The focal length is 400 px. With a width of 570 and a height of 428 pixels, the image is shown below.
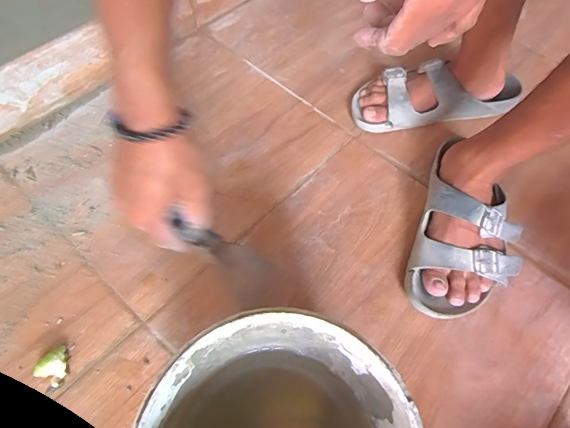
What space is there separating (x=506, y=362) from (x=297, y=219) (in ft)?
0.971

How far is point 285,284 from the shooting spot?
1.632 feet

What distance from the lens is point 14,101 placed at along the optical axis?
56.4 cm

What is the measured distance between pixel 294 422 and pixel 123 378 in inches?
7.70

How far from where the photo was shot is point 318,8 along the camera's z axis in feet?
2.509

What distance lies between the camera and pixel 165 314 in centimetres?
47.1

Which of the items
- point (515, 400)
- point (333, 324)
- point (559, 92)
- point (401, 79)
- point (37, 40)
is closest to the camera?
point (333, 324)

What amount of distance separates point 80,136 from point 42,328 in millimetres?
283

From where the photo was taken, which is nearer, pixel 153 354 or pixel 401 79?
pixel 153 354

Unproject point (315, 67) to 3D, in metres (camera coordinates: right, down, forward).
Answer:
(0.052, -0.249, 0.687)

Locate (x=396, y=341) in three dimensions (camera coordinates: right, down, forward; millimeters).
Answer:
(129, 147, 467)

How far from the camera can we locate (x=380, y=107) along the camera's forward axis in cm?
61.8

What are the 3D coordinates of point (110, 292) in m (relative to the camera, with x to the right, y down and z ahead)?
(-0.209, 0.094, 0.483)

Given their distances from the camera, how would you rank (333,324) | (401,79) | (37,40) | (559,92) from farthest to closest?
1. (401,79)
2. (37,40)
3. (559,92)
4. (333,324)

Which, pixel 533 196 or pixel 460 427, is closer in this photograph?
pixel 460 427

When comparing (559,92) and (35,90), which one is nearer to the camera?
(559,92)

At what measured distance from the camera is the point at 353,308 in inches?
19.06

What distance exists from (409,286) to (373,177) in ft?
0.570

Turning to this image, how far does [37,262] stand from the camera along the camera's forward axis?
49.5cm

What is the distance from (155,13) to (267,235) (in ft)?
1.040

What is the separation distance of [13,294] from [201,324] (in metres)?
0.224

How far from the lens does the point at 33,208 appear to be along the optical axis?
0.533 metres

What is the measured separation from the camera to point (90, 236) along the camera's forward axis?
1.689 ft
